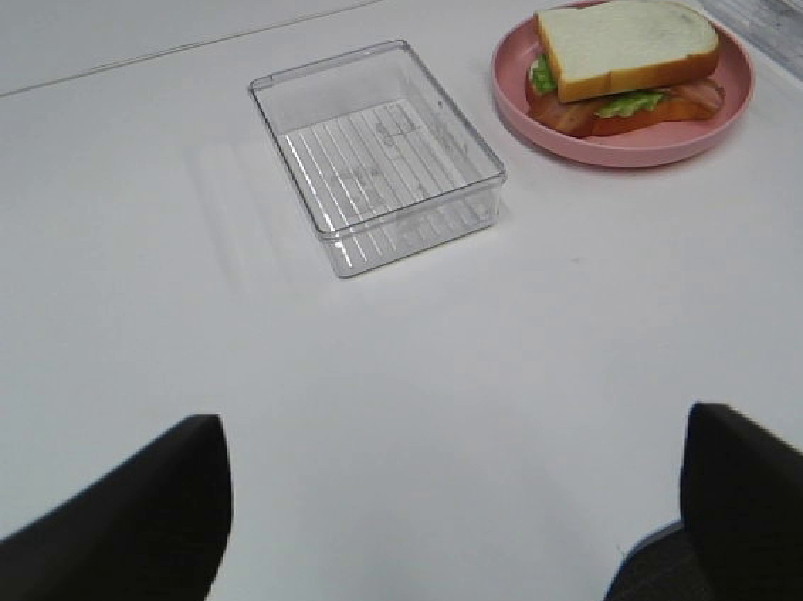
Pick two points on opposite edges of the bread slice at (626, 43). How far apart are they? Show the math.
Physical span ≈ 13.2 cm
Endpoints: (548, 57), (714, 29)
Span in the image = √((714 - 548)² + (57 - 29)²) = 168 px
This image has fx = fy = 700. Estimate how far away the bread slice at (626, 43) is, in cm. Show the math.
Depth = focal length × physical span / span in the image = 700 × 13.2 / 168 = 55.0 cm
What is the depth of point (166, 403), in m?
0.41
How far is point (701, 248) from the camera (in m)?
0.47
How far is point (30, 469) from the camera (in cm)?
38.6
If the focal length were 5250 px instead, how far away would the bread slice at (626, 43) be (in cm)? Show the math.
Depth = focal length × physical span / span in the image = 5250 × 13.2 / 168 = 412.5 cm
